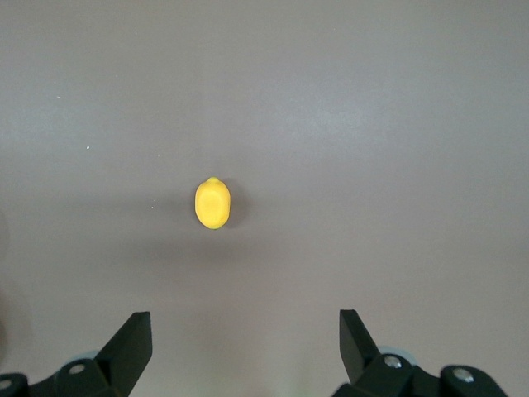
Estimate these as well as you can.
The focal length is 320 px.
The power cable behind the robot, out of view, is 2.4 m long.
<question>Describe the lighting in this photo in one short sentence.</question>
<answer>The lighting is soft and diffuse, with faint shadows on the surface.</answer>
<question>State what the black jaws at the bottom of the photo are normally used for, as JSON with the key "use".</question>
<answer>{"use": "gripping and picking up objects"}</answer>
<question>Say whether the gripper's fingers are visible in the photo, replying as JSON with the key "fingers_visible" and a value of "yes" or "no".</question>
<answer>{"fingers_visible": "yes"}</answer>
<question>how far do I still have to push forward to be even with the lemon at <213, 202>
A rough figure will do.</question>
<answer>38 centimeters.</answer>
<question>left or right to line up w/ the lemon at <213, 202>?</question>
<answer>Left.</answer>
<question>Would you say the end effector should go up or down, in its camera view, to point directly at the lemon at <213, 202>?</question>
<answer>Up.</answer>
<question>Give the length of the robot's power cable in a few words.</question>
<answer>2.4 m long</answer>
